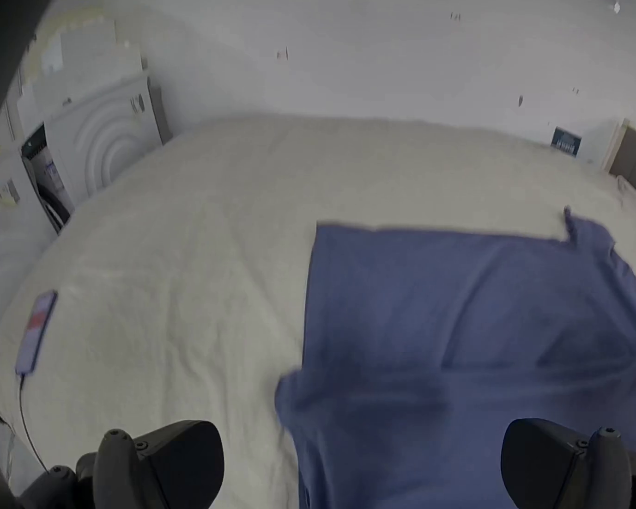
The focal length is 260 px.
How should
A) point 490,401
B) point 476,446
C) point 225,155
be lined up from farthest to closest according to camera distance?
point 225,155 > point 490,401 > point 476,446

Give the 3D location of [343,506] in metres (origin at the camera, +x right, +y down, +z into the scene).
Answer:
(0.010, 0.182, 0.130)

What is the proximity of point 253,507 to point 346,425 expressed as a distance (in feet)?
0.358

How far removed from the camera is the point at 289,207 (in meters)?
0.421

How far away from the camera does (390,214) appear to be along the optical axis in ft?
1.285

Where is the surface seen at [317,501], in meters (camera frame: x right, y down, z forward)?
(-0.010, 0.178, 0.134)

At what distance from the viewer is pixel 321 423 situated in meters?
0.184

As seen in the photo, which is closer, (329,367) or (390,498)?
(390,498)

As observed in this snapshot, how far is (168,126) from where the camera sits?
44.80 inches

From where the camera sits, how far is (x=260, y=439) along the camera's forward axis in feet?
0.598

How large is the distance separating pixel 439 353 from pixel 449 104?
105.8 centimetres

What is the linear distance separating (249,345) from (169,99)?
1353 mm

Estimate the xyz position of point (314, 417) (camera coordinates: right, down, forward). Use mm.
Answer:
(-7, 133, 188)

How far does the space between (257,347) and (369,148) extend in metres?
0.546

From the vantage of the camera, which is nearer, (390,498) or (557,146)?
(390,498)

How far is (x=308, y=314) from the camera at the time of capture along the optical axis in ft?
0.894

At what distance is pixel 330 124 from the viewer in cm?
81.7

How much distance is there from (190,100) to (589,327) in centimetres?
153.4

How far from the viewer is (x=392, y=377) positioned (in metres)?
0.211

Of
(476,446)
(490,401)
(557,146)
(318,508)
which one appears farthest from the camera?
(557,146)

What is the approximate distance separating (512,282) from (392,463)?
26.7cm

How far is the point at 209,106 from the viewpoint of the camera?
1.060m

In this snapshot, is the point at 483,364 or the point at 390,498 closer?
the point at 390,498
